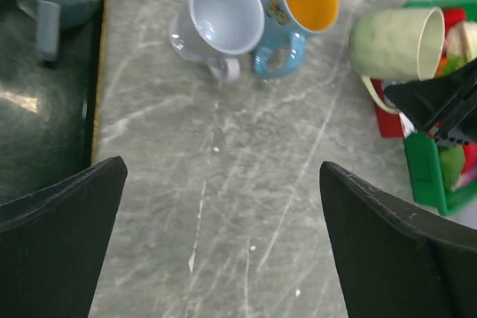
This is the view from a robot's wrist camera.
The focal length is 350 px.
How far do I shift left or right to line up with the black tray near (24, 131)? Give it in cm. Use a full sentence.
Laterally, the black tray lies away from the gripper tips by 20.1 centimetres left.
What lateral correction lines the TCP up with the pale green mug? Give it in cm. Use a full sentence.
The side-to-side move that centers the gripper on the pale green mug is 18.5 centimetres right.
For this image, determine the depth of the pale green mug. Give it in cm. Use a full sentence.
The pale green mug has a depth from the camera of 38.8 centimetres.
